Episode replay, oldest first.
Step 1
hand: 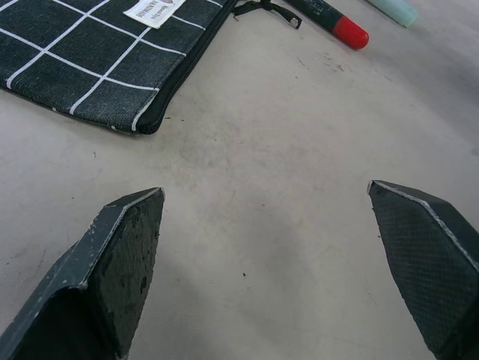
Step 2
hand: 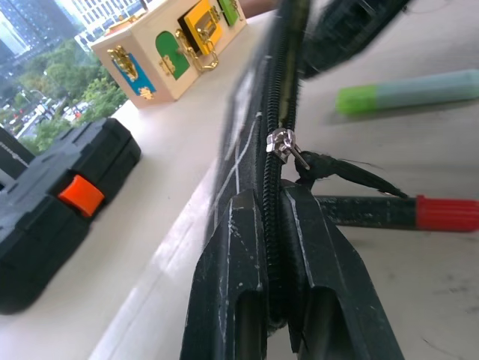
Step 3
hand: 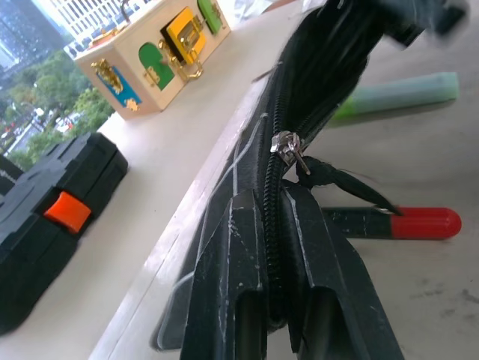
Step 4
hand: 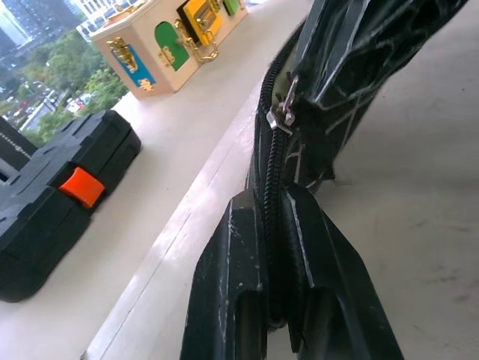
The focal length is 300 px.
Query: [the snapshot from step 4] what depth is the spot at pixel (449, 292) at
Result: about 127 mm
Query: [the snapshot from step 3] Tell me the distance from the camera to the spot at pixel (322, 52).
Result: about 146 mm
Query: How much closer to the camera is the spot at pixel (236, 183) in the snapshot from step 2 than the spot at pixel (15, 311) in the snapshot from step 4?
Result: 170 mm
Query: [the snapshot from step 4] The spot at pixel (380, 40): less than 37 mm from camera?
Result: no
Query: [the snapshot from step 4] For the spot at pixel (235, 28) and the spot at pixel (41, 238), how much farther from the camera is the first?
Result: about 296 mm
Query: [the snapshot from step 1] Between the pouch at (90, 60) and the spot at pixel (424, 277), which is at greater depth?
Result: the pouch at (90, 60)
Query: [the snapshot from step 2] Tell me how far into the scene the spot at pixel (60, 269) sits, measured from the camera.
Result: about 286 mm
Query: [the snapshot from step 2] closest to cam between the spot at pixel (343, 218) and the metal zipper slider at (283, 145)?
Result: the metal zipper slider at (283, 145)
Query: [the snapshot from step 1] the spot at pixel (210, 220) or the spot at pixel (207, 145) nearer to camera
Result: the spot at pixel (210, 220)
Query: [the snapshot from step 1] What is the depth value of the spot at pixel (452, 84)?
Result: about 282 mm
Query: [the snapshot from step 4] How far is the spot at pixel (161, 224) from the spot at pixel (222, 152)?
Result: about 90 mm
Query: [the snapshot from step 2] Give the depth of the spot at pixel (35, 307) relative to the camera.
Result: about 261 mm
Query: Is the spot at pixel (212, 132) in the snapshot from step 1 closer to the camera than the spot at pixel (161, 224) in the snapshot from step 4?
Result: yes
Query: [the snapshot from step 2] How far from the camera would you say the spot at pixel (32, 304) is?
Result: about 266 mm
